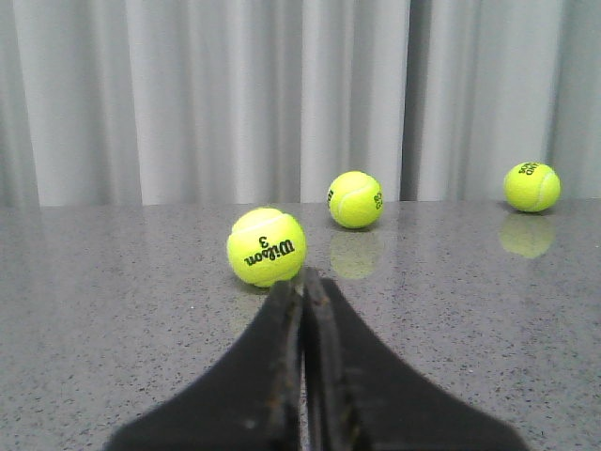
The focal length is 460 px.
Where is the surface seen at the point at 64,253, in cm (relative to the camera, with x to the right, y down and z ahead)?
(-25.0, 5.1, 48.9)

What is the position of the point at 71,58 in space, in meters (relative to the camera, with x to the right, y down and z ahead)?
(-0.312, -0.199, 0.632)

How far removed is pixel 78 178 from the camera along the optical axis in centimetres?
67.3

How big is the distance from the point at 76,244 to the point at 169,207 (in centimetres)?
16.5

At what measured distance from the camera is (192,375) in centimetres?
28.4

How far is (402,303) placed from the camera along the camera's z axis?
37.1 centimetres

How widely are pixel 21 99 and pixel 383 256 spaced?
1.746ft

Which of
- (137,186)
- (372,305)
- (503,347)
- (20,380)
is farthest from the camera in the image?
(137,186)

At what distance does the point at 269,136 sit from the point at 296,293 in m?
0.57

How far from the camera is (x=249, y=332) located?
90 millimetres

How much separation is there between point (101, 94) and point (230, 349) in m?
0.67

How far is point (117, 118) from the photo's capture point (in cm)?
66.7

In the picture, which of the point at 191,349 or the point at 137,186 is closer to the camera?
the point at 191,349

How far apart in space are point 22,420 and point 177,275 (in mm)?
190

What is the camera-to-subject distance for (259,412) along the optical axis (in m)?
0.06

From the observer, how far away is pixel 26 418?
25.0 centimetres

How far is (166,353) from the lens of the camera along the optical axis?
0.31m

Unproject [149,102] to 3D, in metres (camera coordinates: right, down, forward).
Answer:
(-0.210, -0.141, 0.641)

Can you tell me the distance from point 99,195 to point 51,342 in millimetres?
407

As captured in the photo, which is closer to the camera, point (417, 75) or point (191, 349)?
point (191, 349)

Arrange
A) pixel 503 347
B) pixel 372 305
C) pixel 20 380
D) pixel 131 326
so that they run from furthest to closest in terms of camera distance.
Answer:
pixel 372 305 > pixel 131 326 > pixel 503 347 > pixel 20 380

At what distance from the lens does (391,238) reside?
52.2 cm

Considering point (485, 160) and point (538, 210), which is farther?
point (485, 160)
